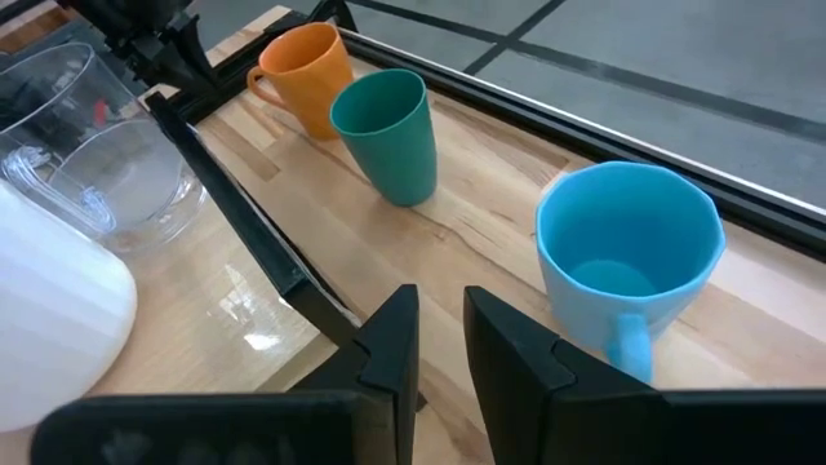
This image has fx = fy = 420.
(1) Gust hitting the light blue mug on its outward-facing side: would it move left or right in the photo?
Solution: left
(2) If the camera wanted to lean toward the light blue mug, which way would it lean, right or left?
Solution: right
(3) Sweeping a ruler's edge bottom-to-top across the picture, which object does it meet first, the dark green cup or the light blue mug?
Solution: the light blue mug
